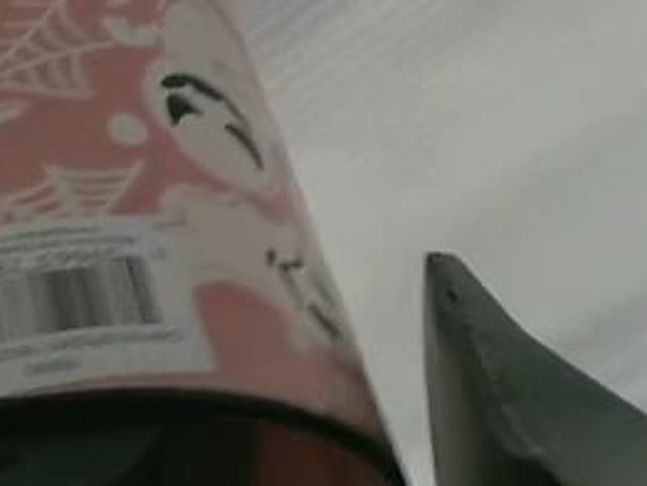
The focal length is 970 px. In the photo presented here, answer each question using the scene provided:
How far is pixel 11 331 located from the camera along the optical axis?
0.280 ft

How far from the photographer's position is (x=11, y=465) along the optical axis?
7.3 centimetres

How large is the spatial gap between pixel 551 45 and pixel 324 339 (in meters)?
0.15

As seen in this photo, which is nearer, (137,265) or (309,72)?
(137,265)

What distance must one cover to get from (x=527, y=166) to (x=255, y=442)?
159 millimetres

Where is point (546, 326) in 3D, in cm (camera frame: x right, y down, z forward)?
(7.8, 2.9, 34.0)

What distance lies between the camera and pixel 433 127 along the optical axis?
0.798 feet

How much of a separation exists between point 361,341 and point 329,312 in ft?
0.68

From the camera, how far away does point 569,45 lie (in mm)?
231

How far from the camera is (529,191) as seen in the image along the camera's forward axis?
0.27 metres

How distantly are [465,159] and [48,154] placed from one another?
0.17 m

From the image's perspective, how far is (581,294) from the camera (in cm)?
32.8

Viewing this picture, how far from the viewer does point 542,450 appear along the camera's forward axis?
74 mm

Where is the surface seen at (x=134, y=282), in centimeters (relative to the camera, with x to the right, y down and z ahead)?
(-1.8, 0.4, 9.2)

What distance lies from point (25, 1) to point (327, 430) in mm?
64

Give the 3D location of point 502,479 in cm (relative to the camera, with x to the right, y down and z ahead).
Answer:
(1.2, 1.6, 6.9)

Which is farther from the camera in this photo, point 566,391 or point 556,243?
point 556,243

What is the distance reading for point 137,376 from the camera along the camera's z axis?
0.286 feet

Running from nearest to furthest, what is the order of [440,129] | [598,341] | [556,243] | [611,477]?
[611,477] → [440,129] → [556,243] → [598,341]

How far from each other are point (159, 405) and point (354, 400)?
26mm

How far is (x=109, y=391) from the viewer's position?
87mm

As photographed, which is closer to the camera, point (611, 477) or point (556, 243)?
point (611, 477)

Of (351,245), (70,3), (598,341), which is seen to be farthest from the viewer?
(598,341)
